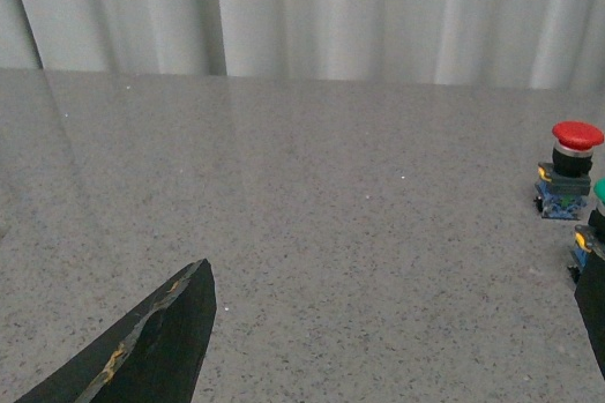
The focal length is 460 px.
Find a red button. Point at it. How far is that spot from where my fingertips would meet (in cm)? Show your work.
Where the fingertips would meet: at (387, 271), depth: about 10.2 cm
Red button: at (576, 135), depth: about 35.4 cm
Forward = object depth - fingertip depth = 35.4 - 10.2 = 25.2 cm
Right of the fingertips: about 16.8 cm
Down from the fingertips: about -5.1 cm
Distance = sqrt(forward^2 + right^2 + down^2) = sqrt(25.2^2 + 16.8^2 + (-5.1)^2) = 30.7 cm
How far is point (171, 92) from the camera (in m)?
0.645
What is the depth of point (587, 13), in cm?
64.2
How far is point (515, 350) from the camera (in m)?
0.267
